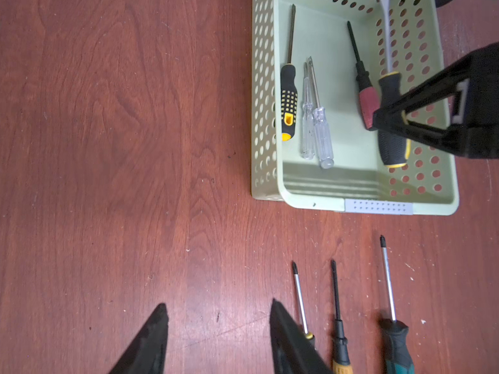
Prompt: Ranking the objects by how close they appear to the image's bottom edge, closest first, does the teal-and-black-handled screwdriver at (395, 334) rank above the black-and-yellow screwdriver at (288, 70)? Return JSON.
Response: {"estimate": "yes"}

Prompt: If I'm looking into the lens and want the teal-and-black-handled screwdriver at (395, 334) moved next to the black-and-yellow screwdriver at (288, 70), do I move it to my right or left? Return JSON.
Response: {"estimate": "right"}

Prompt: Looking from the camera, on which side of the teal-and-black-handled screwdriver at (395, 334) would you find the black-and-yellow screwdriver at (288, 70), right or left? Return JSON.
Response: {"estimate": "left"}

